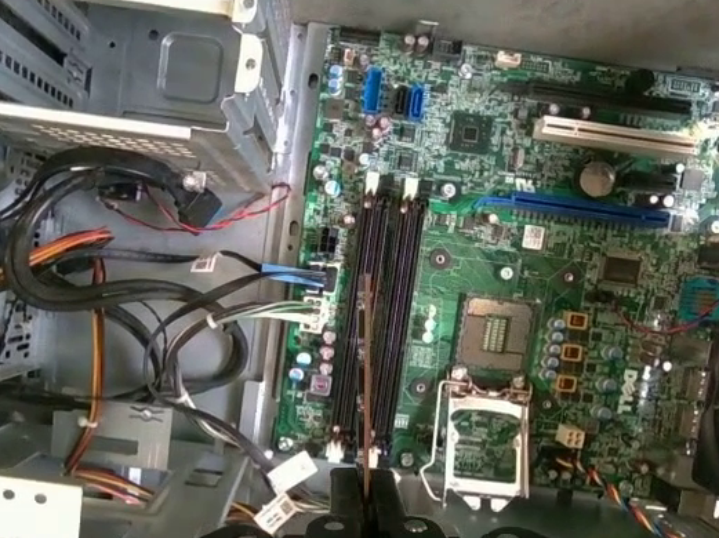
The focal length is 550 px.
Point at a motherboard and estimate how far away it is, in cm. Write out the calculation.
Position in the image: (526, 203)
Edges: (484, 496), (543, 56)
Span in pixels = √((543 − 484)² + (496 − 56)²) = 444 px
Actual span ≈ 24.6 cm
Distance = focal length × actual span ÷ span in pixels = 550 × 24.6 ÷ 444 = 30.5 cm
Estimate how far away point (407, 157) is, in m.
0.305
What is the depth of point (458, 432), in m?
0.321
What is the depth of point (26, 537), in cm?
17.3
